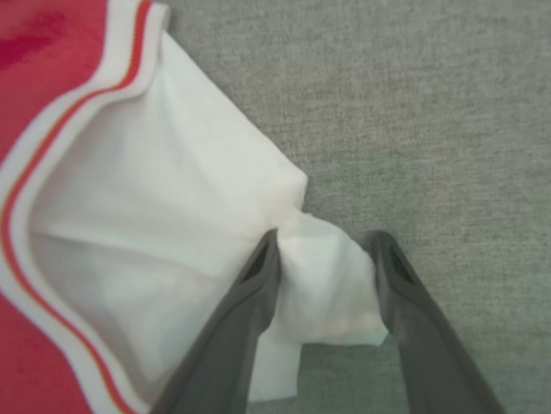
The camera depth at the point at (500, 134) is 3.1 inches.
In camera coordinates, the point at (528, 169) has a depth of 3.1 inches.
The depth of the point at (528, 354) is 3.5 inches.
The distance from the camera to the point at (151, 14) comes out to 3.6 inches.
